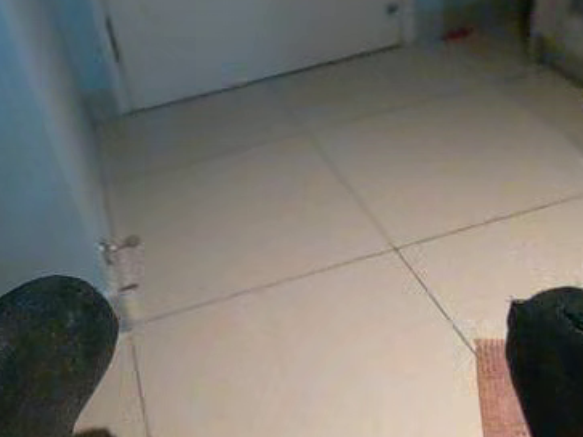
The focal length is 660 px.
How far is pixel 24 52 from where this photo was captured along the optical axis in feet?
2.89

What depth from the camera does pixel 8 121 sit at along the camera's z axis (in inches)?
35.59

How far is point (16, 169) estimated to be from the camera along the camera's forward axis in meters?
0.94

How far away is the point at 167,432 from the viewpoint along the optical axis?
95.8 cm

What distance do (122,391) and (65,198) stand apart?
0.32 m

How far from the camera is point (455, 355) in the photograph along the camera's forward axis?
1.04 m

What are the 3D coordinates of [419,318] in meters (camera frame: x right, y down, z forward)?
(0.214, 0.169, 1.103)

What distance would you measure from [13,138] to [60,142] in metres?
0.07

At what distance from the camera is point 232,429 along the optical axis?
95.6 centimetres

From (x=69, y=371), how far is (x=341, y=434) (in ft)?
2.98

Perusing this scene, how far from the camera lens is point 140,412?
3.258 ft

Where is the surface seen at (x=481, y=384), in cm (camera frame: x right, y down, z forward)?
(28.4, 25.1, 98.9)

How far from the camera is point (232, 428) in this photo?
95.8 centimetres

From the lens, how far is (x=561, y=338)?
82mm

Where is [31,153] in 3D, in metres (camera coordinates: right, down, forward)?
(-0.376, -0.094, 0.936)
